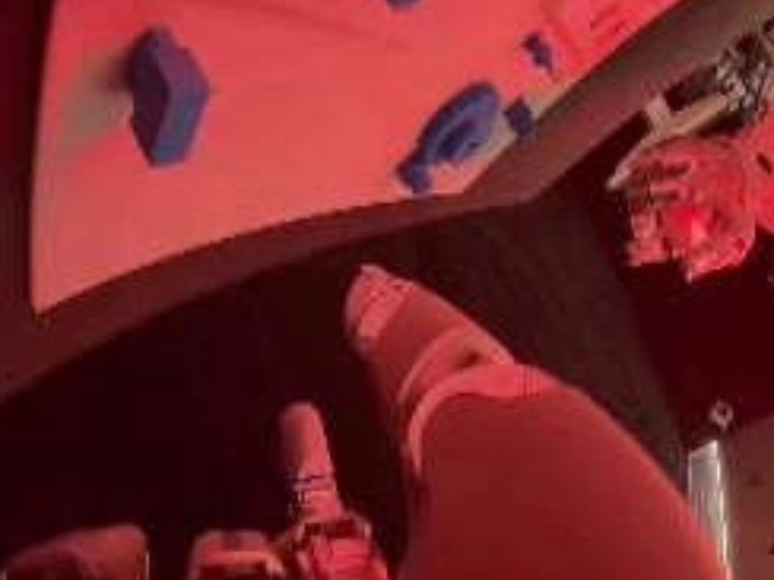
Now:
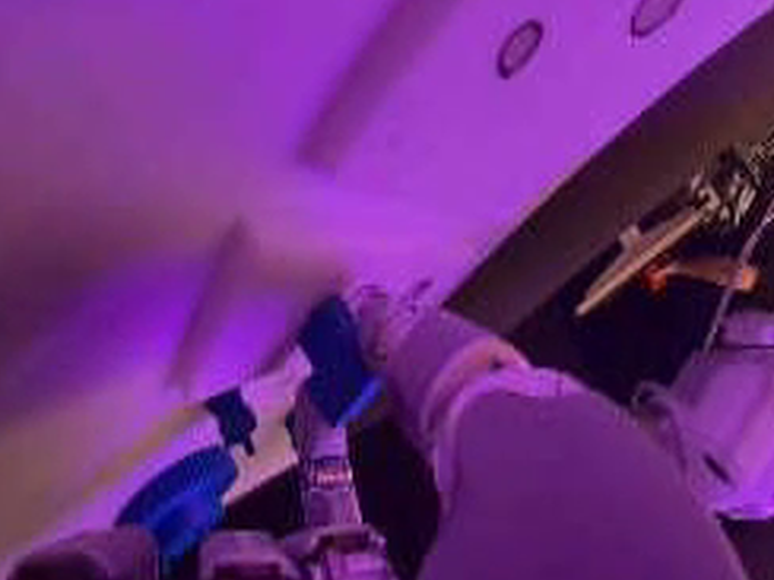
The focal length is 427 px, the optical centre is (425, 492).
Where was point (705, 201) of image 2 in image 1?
[730, 89]
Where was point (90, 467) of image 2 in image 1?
[492, 27]
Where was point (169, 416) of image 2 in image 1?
[519, 30]
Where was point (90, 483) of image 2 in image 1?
[478, 43]
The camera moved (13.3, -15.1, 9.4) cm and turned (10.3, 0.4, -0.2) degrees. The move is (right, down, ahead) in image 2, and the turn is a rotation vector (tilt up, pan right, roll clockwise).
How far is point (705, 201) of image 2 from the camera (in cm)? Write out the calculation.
In image 1: (730, 89)
Lens distortion: too large to triangulate
Depth by eye ≈ 111.6 cm
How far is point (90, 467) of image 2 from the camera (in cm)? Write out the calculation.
In image 1: (492, 27)
Lens distortion: too large to triangulate
Depth by eye ≈ 10.4 cm
